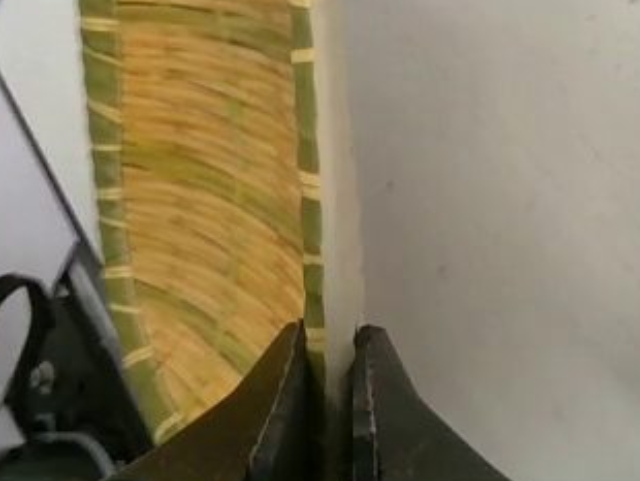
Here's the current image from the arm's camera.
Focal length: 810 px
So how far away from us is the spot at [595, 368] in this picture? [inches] 7.9 in
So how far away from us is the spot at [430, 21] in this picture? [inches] 9.6 in
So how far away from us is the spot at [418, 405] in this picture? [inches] 4.1 in
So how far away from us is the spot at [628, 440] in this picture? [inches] 7.7 in
